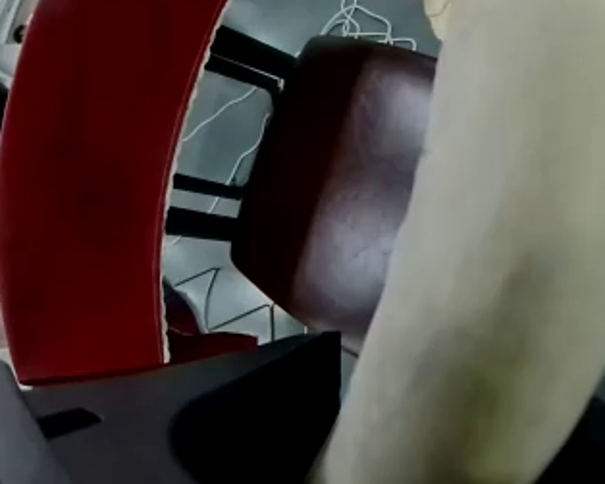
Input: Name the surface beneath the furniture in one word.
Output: Floor
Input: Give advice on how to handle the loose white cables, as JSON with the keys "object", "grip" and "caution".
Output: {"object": "white cables", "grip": "pinch gently and lift slowly", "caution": "avoid pulling hard or snagging them on the furniture"}
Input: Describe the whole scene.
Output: A dark brown, shiny padded seat is in the middle, with a curved red padded piece joined to it by black bars on the left. Thin white cables lie on a grey floor behind them. A large, blurry beige shape fills the right side, and dark grey and black parts show at the bottom.
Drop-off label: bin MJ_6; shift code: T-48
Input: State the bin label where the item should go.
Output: Bin MJ_6
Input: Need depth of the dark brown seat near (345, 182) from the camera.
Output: 35.9 cm
